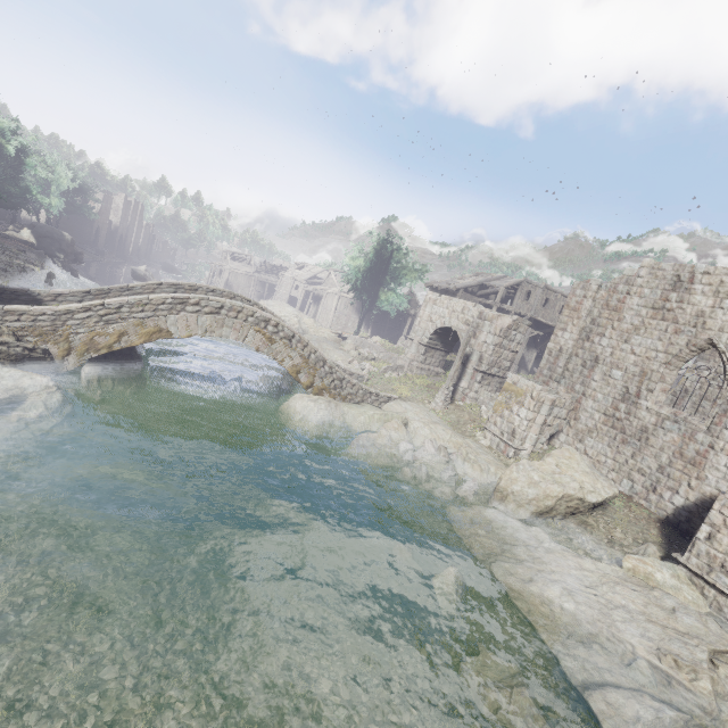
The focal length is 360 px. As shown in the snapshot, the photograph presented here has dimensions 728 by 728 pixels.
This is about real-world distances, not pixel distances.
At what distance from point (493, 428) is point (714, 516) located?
8.74 m

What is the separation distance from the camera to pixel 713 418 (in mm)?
13305

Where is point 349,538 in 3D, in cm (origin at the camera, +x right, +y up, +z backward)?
(-42, -517, -1077)

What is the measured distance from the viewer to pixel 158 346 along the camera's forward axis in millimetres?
24219

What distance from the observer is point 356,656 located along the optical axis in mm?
7398

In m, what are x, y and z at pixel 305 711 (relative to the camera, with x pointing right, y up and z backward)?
(-1.01, -5.97, -6.25)

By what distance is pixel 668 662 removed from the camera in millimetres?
7648

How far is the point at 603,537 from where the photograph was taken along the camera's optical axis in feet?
41.6

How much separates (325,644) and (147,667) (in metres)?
3.24

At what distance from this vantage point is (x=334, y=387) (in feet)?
63.9

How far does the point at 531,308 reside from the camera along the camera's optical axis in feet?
108

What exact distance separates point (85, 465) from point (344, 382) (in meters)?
11.7

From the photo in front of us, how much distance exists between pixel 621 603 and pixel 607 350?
11.3 metres

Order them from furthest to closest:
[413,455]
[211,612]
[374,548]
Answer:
[413,455]
[374,548]
[211,612]

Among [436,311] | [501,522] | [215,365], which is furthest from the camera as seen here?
[436,311]

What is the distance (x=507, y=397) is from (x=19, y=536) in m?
17.9

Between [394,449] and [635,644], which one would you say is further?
[394,449]

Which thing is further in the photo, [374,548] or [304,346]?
[304,346]

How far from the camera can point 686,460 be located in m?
13.7

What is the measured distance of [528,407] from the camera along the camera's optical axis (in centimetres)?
1692

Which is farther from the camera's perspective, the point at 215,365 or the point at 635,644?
the point at 215,365

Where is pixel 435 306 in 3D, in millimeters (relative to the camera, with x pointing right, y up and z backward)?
(5240, 4234, -26828)

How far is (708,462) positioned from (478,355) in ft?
38.3
